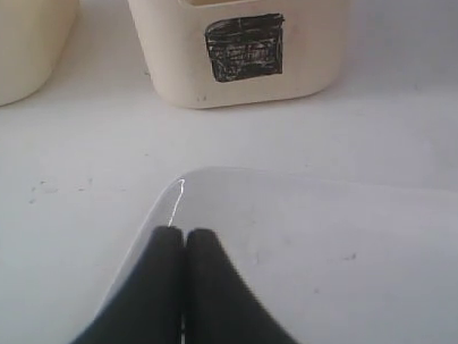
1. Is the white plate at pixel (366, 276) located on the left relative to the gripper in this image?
no
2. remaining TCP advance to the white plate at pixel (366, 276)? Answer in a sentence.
The remaining forward travel before the fingers are even with the white plate at pixel (366, 276) is 160mm.
